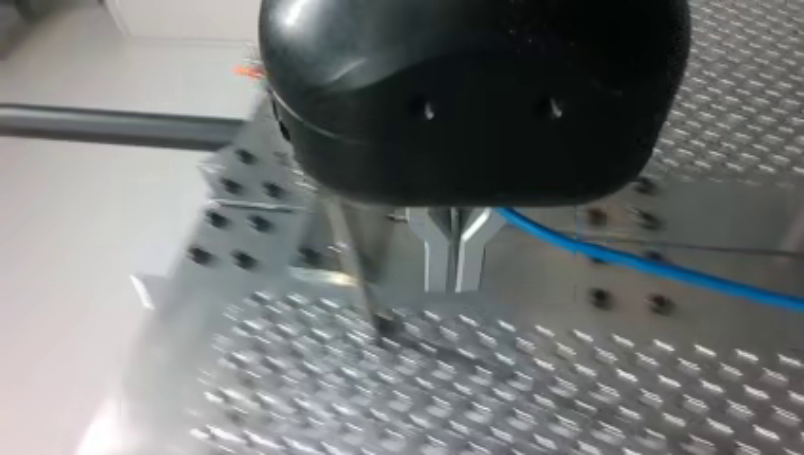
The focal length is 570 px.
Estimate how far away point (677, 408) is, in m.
0.278
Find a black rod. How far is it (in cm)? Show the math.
Location: (40, 122)
Endpoints: (120, 143), (122, 113)
Apparent span = sqrt((122 - 120)^2 + (143 - 113)^2) = 30 px
Physical span: about 2.6 cm
Distance from the camera = focal length * physical span / apparent span = 570 * 2.6 / 30 = 49.4 cm
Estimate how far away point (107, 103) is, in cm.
162.5
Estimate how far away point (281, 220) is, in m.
0.376
